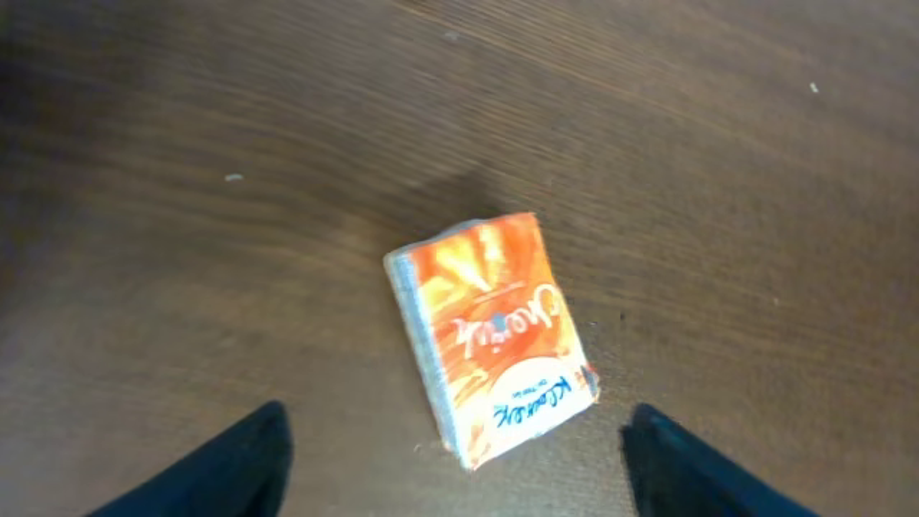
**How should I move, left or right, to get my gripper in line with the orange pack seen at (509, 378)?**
right

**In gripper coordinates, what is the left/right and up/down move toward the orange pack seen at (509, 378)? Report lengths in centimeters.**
right: 1.7 centimetres, down: 2.9 centimetres

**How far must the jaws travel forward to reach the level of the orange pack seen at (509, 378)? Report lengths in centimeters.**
~5.1 centimetres

